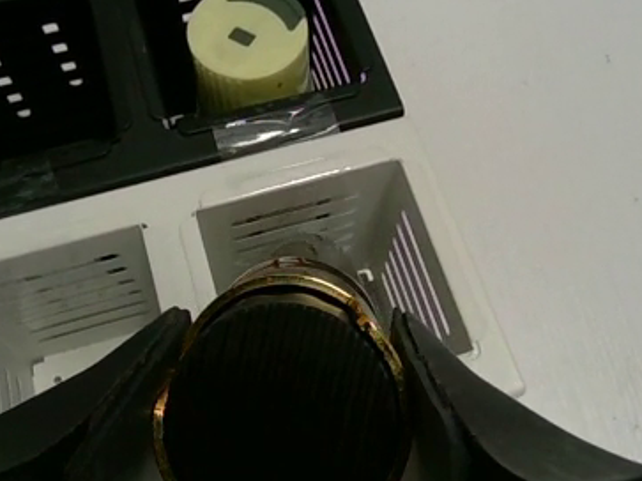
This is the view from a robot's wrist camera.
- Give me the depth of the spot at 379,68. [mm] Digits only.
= 260
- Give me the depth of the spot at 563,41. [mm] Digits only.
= 432
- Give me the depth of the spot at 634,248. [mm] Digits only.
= 377
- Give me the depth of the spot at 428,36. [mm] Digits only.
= 431
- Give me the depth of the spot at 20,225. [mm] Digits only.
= 233
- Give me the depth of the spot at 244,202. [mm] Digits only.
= 240
